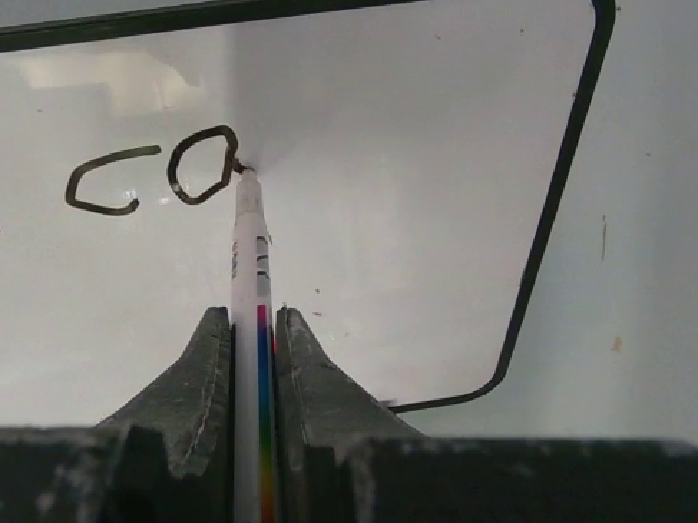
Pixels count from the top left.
How far into the scene is the marker at [250, 264], counting from the camera (m)? Roughly is fine.
0.15 m
How far into the scene is the spot at pixel [399, 397], counting from the camera (m)? Roughly is fine.
0.31 m
How far into the scene is the whiteboard at [407, 234], counting from the camera (m)? Roughly is fine.
0.23 m
How far into the scene is the spot at pixel [622, 434], counting from the camera (m)? Roughly is fine.
0.35 m
How far into the scene is the spot at pixel [58, 75], counting from the camera (m)? Roughly is fine.
0.16 m
How far into the scene is the spot at pixel [531, 396], counting from the camera (m)? Roughly is fine.
0.34 m
